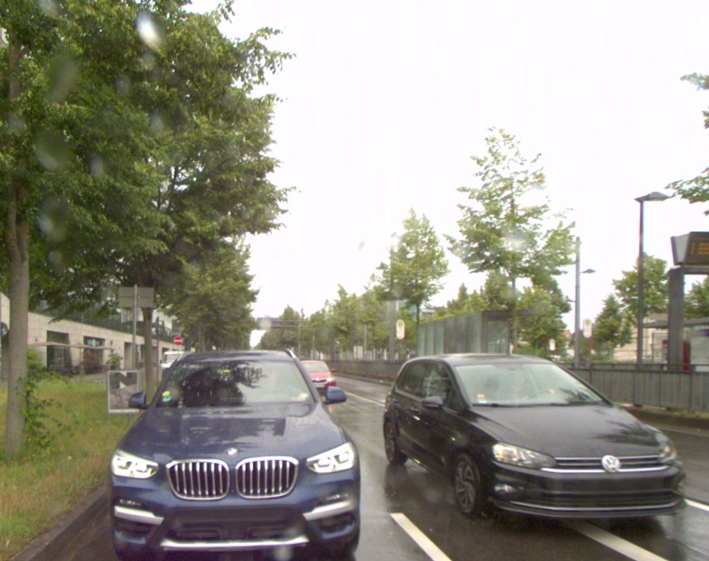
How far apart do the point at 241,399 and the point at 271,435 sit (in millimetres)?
2553

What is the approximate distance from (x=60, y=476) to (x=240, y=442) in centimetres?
346

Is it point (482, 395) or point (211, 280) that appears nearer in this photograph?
point (482, 395)

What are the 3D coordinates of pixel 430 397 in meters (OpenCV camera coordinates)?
(0.83, 1.40, 6.48)

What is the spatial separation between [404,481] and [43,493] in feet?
14.6

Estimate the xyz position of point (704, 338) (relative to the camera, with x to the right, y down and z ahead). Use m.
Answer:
(15.11, 2.85, 27.17)

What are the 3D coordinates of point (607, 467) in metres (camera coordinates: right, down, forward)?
(2.37, 1.83, 5.49)

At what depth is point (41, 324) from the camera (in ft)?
123

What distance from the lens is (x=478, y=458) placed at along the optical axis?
5.49 m

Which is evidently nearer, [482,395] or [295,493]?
[295,493]

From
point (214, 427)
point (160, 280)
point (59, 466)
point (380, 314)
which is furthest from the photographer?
point (380, 314)

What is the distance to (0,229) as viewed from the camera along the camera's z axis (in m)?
5.93

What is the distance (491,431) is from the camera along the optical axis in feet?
18.4

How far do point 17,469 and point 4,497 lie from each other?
1.32 meters

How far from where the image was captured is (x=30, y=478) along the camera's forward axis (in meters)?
5.63

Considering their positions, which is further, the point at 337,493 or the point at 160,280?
the point at 160,280

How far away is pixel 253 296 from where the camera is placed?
118 ft

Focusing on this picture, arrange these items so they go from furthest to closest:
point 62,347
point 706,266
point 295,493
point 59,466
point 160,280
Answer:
point 62,347 > point 160,280 > point 706,266 > point 59,466 > point 295,493

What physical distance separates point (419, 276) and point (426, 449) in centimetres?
2075

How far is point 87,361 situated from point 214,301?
21.5m

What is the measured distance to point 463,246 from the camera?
60.0ft

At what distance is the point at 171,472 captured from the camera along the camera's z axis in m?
3.17

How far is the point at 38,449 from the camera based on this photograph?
6.37 meters
